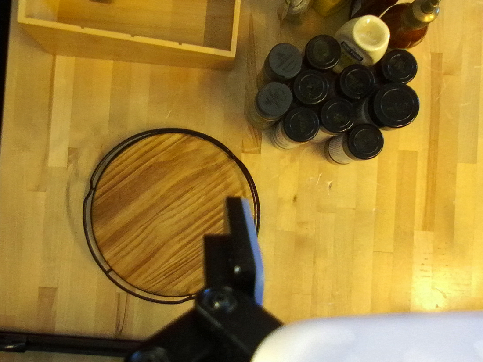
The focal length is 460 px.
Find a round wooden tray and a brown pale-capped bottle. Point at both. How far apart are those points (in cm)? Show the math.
Round wooden tray: pixel (164, 179), depth ≈ 64.8 cm
Brown pale-capped bottle: pixel (407, 18), depth ≈ 53.6 cm
Gap across the image ≈ 34.4 cm
Depth gap = 64.8 - 53.6 = 11.2 cm
Total distance = √(gap across the image² + depth gap²) = √(34.4² + 11.2²) = 36.2 cm
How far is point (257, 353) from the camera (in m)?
0.079
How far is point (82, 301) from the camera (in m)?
0.671
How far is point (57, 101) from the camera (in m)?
0.679
